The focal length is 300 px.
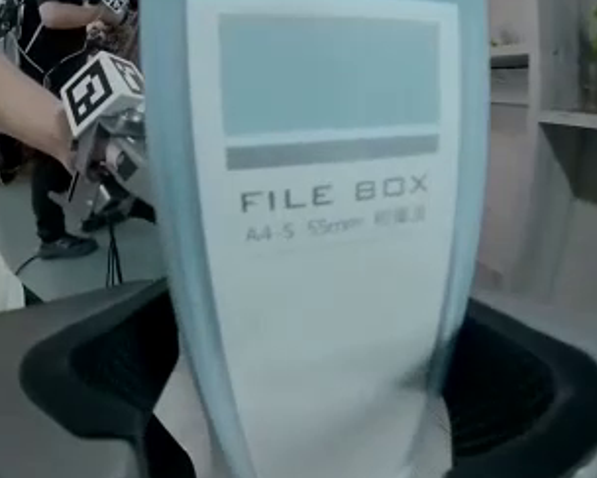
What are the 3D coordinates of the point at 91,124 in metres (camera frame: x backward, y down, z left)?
(-0.224, -0.091, 0.191)

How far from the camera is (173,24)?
0.106 feet

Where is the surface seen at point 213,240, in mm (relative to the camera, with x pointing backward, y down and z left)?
(-47, 1, 13)

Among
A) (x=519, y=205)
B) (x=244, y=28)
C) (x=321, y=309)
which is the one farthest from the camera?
(x=519, y=205)

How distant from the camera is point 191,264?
48 millimetres

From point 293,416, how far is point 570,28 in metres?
0.403

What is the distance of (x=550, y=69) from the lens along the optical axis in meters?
0.201

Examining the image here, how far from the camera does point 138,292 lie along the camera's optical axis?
0.081 metres

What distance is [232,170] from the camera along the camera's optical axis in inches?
1.68

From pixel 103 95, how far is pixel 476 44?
0.950 feet

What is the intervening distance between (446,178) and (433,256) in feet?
0.050

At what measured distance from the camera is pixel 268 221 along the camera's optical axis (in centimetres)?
4.7

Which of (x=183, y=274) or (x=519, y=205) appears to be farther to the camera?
(x=519, y=205)

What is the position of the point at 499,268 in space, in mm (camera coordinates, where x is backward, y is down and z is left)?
(-447, 66, -325)

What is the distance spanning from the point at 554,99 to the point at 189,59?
0.344 m

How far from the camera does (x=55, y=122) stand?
10.31 inches

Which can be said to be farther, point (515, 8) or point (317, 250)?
point (515, 8)

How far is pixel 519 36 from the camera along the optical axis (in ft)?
0.950

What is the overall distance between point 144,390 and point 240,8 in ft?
0.290

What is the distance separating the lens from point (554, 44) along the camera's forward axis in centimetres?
19.2

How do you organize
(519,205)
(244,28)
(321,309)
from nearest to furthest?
1. (244,28)
2. (321,309)
3. (519,205)

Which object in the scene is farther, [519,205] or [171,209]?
[519,205]

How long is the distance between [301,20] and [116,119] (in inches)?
10.79
